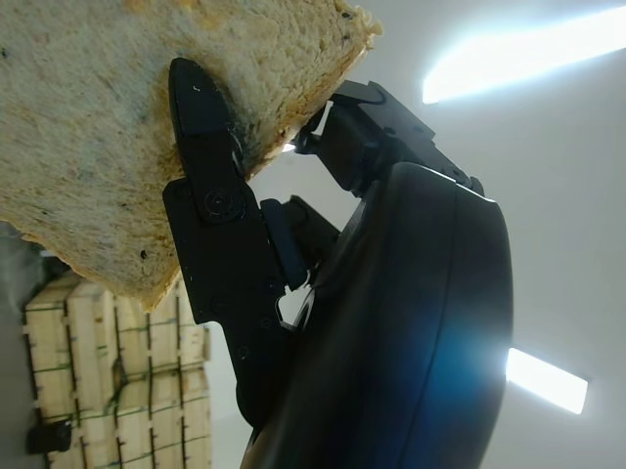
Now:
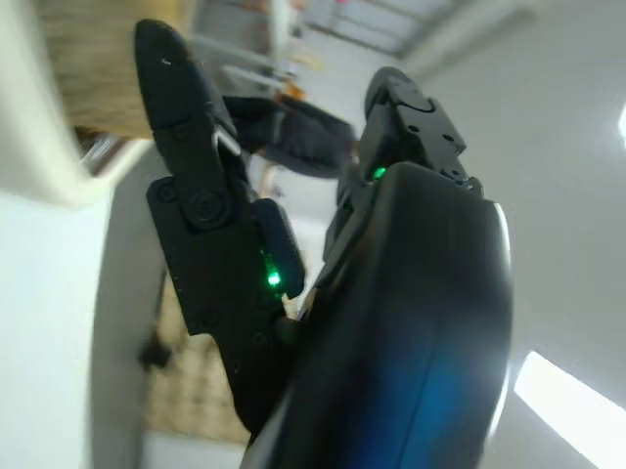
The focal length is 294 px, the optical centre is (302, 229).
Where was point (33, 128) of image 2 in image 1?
out of view
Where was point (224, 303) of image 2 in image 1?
on the gripper
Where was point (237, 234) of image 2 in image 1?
on the gripper
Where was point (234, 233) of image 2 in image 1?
on the gripper
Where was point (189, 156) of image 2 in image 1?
on the gripper
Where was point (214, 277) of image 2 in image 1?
on the gripper
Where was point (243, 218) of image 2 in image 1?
on the gripper
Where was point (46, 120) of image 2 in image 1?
out of view
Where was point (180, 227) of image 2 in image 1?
on the gripper
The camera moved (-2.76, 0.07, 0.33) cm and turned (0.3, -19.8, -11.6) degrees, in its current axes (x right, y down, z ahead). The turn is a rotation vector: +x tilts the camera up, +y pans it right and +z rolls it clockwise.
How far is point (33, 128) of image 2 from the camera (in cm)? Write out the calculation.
Match in image 1: out of view, so can't triangulate
Depth ≈ 13.9 cm
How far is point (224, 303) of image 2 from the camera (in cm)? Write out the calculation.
Match in image 1: it moves with the camera, so can't triangulate
Depth ≈ 7.1 cm
